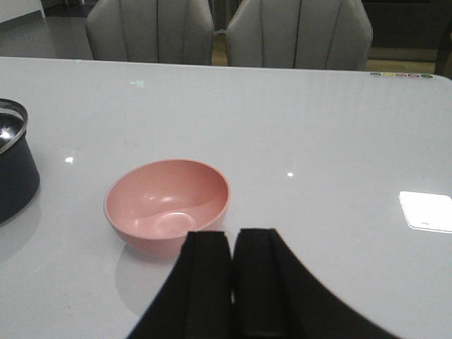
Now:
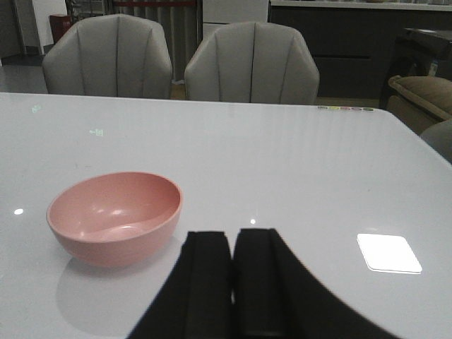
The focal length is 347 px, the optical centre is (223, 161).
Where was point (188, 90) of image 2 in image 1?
[230, 50]
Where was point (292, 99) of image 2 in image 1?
[341, 59]
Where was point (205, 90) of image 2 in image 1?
[248, 49]
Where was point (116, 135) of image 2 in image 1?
[160, 108]
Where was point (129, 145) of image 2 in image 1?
[174, 120]
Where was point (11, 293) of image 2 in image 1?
[76, 276]
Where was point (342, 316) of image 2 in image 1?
on the gripper
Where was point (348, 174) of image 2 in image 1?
[400, 156]
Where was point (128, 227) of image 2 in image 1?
[178, 213]
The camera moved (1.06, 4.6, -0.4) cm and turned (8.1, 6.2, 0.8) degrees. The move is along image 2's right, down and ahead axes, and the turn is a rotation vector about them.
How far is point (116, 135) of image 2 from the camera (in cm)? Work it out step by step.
In image 1: (160, 108)
Lens distortion: small
Corrected for the turn = (160, 108) rotated by (-8.1, -6.2, -0.8) degrees = (121, 158)
Disparity in y = 158 − 135 = 23 px
Pixels from centre = 158 − 161 = -3 px
Depth = (focal length × move down − pixels from centre × move ahead) ÷ disparity = (347 × 4.6 − (-3) × (-0.4)) ÷ 23 = (1596.2 − 1.2) ÷ 23 = 1595 ÷ 23 = 69.3 cm
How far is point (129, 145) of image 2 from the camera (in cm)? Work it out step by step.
In image 1: (174, 120)
Lens distortion: small
Corrected for the turn = (174, 120) rotated by (-8.1, -6.2, -0.8) degrees = (135, 170)
Disparity in y = 170 − 145 = 25 px
Pixels from centre = 170 − 161 = 9 px
Depth = (focal length × move down − pixels from centre × move ahead) ÷ disparity = (347 × 4.6 − 9 × (-0.4)) ÷ 25 = (1596.2 − (-3.6)) ÷ 25 = 1599.8 ÷ 25 = 64.0 cm
